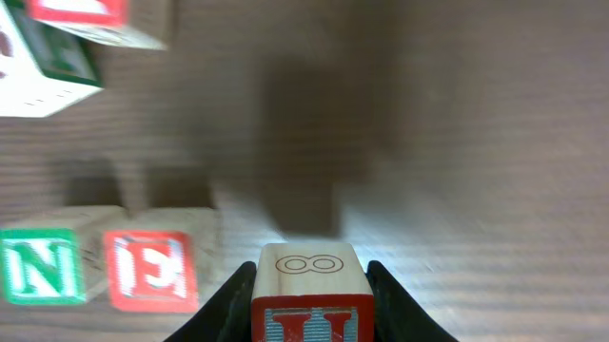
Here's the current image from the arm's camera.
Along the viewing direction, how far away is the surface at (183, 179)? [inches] Approximately 5.3 in
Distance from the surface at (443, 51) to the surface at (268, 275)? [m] Approximately 0.107 m
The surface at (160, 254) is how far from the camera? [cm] Approximately 10.7 cm
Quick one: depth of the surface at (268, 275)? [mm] Approximately 81 mm
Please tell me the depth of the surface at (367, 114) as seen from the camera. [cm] Approximately 12.6 cm
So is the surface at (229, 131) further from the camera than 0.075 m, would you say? Yes
